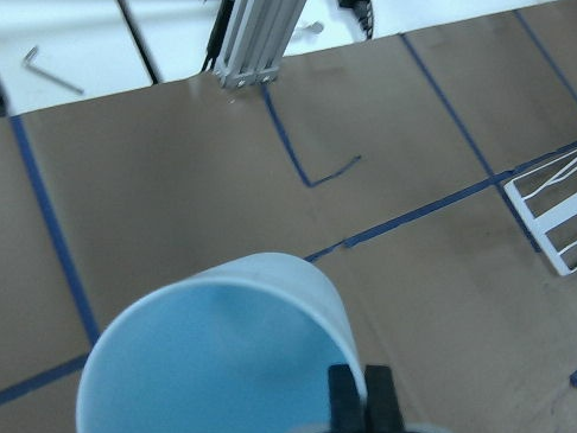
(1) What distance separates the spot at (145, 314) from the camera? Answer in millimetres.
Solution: 171mm from the camera.
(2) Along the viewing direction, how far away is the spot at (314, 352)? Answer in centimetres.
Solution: Estimated at 21.4cm.
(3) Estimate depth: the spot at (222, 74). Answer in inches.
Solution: Its depth is about 23.4in.
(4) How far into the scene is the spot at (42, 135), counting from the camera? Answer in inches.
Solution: Around 21.0in.
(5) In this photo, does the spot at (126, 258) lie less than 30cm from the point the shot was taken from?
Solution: no
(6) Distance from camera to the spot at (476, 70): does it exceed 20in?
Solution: yes
